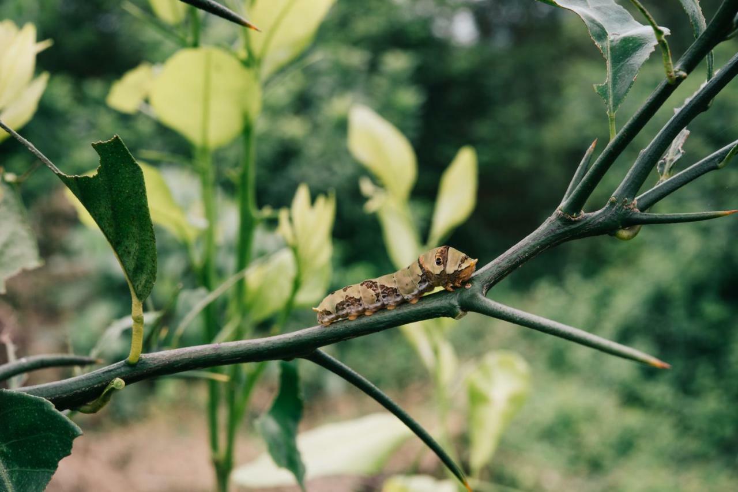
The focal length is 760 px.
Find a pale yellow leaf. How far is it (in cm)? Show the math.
Location: (205, 96)
Opposite edges: (153, 83), (258, 109)
Apparent size = √((258 - 153)² + (109 - 83)²) = 108 px
Actual size ≈ 4.0 cm
Distance from the camera = focal length × actual size / apparent size = 760 × 4.0 / 108 = 28.1 cm
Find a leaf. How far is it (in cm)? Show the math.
Location: (120, 211)
Opposite edges: (96, 143), (147, 295)
Apparent size = √((147 - 96)² + (295 - 143)²) = 160 px
Actual size ≈ 3.2 cm
Distance from the camera = focal length × actual size / apparent size = 760 × 3.2 / 160 = 15.2 cm
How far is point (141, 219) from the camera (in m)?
0.15
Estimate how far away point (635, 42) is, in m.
0.18
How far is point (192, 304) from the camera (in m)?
0.28
